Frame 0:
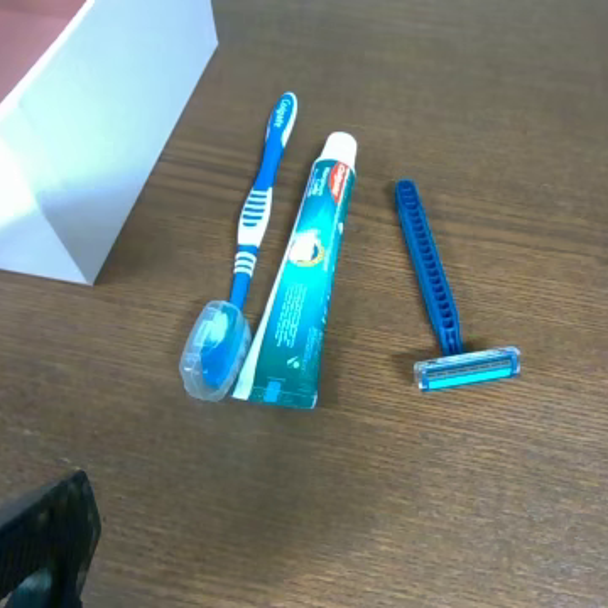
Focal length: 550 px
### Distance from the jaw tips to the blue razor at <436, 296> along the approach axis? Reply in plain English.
Still 15.3 centimetres.

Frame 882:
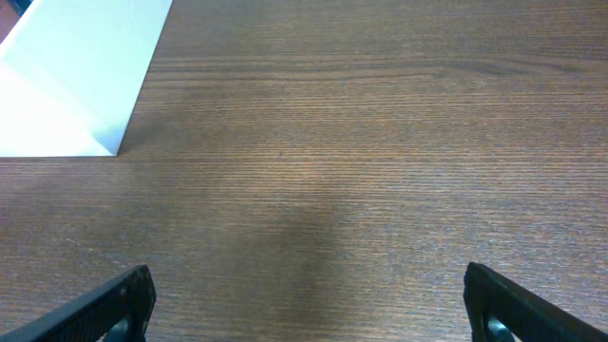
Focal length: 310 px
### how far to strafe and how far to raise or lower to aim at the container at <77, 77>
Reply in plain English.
13.8 centimetres to the left and 4.5 centimetres up in the tool frame.

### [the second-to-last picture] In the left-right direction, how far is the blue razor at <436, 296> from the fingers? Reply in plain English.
That's 3.3 centimetres to the right.

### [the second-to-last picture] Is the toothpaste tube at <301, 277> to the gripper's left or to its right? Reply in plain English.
Left, that's it.

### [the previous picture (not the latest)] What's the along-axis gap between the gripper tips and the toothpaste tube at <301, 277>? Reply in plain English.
Looks like 14.8 centimetres.

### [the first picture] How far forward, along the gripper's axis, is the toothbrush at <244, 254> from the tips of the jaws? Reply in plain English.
Looks like 16.7 centimetres.

